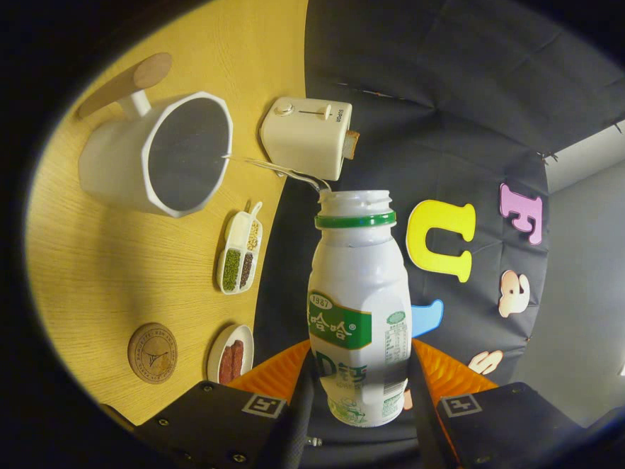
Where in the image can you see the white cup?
(155, 153)

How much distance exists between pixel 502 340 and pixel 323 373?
1145 mm

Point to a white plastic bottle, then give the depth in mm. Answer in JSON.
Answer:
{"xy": [359, 305], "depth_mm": 95}

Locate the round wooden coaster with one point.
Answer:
(152, 353)

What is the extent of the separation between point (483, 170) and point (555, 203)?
1.625 m

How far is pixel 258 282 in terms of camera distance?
0.758 metres

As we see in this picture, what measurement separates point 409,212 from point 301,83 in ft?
2.519

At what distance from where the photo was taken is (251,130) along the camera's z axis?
487 millimetres

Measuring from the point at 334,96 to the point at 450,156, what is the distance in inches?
28.51

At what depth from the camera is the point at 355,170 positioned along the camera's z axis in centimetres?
93.7

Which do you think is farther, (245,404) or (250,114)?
(250,114)

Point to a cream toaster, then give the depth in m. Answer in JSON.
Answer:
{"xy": [307, 135], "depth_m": 0.531}

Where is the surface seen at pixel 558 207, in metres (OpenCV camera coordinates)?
(2.481, -0.408, 1.368)

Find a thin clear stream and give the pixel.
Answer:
[275, 169]

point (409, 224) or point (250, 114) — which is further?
point (409, 224)

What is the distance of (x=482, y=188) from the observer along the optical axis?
36.35 inches

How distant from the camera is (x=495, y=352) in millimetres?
692

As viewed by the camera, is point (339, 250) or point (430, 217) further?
point (430, 217)

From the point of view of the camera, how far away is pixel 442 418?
1.84 inches

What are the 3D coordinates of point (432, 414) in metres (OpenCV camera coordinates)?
(0.041, 0.080, 0.053)

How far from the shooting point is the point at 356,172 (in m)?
0.935

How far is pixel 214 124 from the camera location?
0.553ft

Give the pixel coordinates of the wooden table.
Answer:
(112,263)
